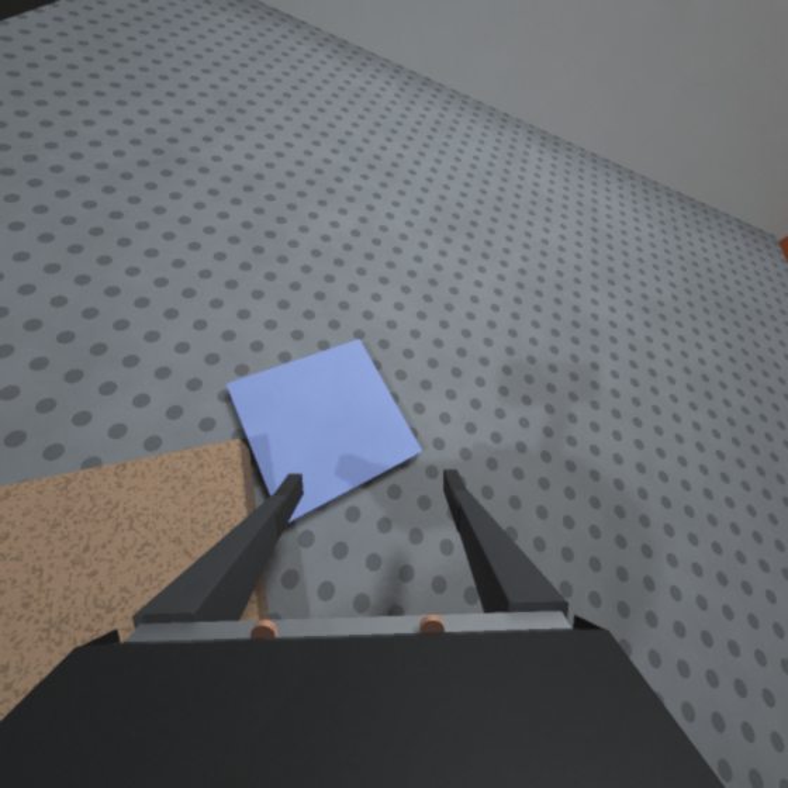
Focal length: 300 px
[request] I need the approach-axis distance from the fingertips to the tile located at (x=322, y=424).
[reply] 5.2 centimetres
[request] In the wrist camera's image, what's the vertical gap between the tile located at (x=322, y=424) and the gripper's pointing direction?
[reply] 1.4 centimetres up
[request] Am I, at my fingertips, closer than 30 centimetres to the box located at (x=109, y=550)? Return a boolean.
[reply] true
[request] Move the jaws to point at pixel (x=64, y=314): how far each way?
[reply] 20.4 centimetres to the left, 8.3 centimetres up
[request] pixel (x=324, y=479) less than 11 centimetres from the end effector fingertips
Return a boolean.
[reply] true
